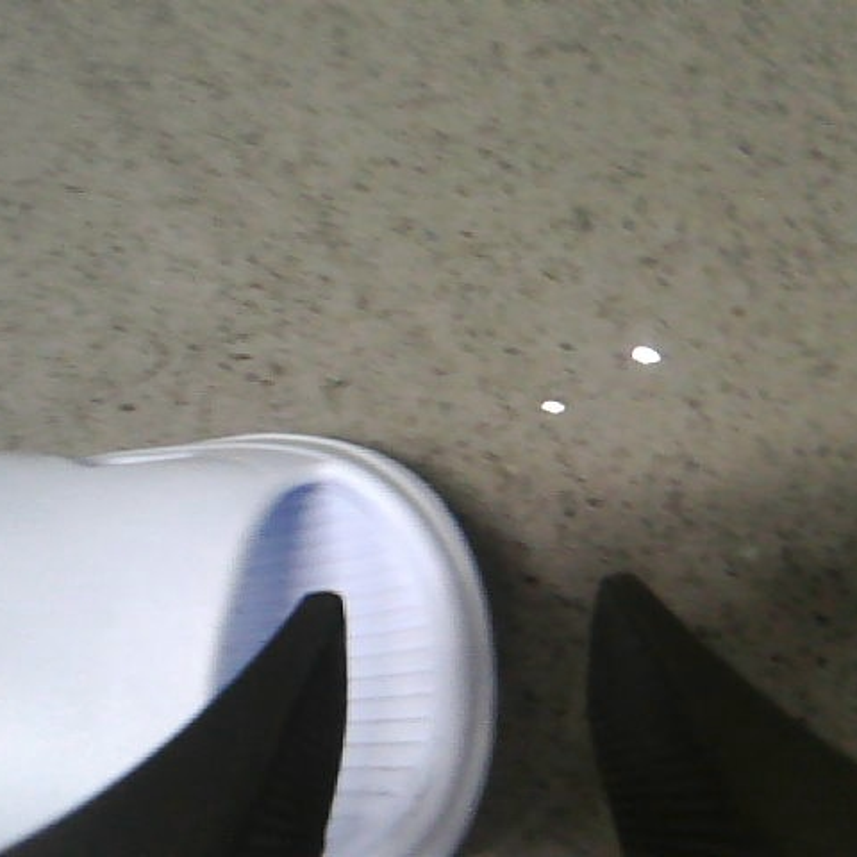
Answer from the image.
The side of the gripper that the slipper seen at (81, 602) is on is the left.
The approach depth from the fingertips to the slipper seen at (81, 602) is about 0.049 m.
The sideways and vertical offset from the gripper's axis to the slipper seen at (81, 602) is 0.075 m to the left and 0.024 m down.
